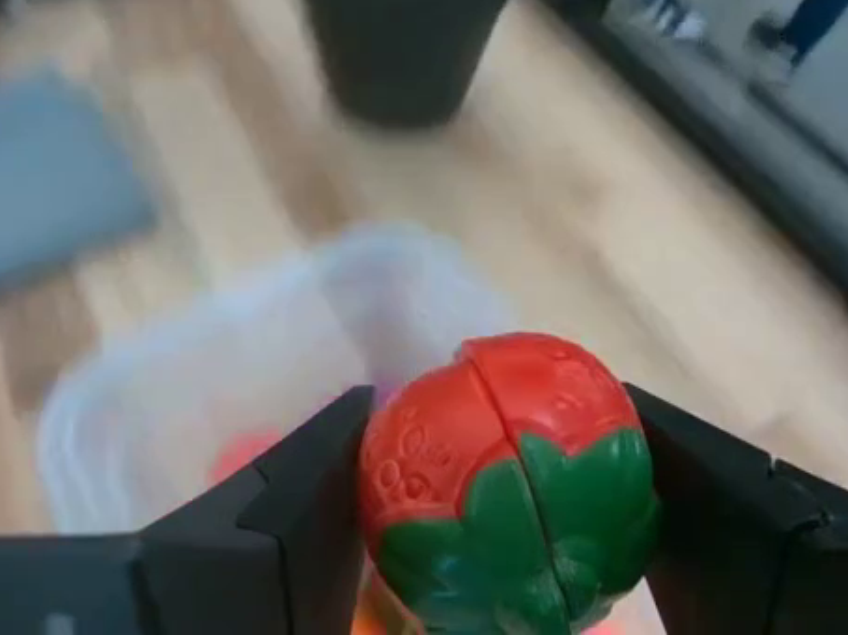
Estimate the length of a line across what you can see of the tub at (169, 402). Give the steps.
Actual size ≈ 12.6 cm
Edge pixels: (42, 479), (460, 255)
Apparent size = √((460 − 42)² + (479 − 255)²) = 474 px
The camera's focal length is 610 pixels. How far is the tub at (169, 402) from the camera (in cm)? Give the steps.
Distance = focal length × actual size / apparent size = 610 × 12.6 / 474 = 16.2 cm
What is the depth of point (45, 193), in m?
0.272
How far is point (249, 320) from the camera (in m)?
0.175
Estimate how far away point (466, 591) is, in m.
0.075
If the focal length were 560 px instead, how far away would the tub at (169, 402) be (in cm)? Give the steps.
Distance = focal length × actual size / apparent size = 560 × 12.6 / 474 = 14.9 cm
